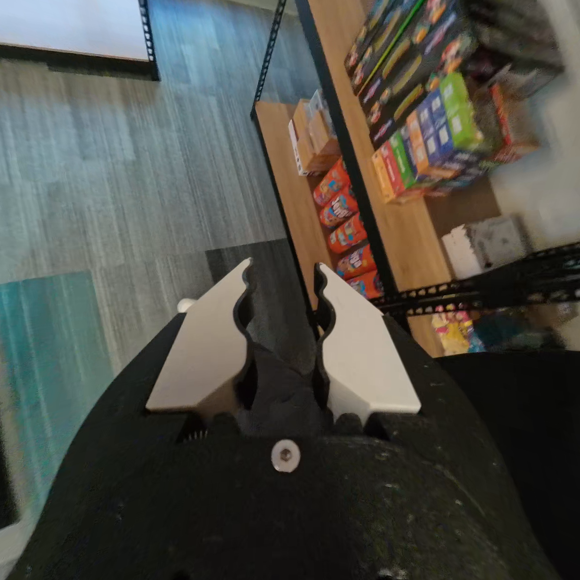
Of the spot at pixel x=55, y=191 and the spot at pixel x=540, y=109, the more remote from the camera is the spot at pixel x=55, y=191.
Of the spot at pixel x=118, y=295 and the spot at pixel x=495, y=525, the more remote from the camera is the spot at pixel x=118, y=295.
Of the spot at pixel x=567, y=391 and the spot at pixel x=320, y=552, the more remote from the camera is the spot at pixel x=567, y=391.
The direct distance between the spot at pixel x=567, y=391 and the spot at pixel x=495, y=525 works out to 0.277 meters.
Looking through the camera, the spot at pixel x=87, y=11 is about 1.100 meters away.
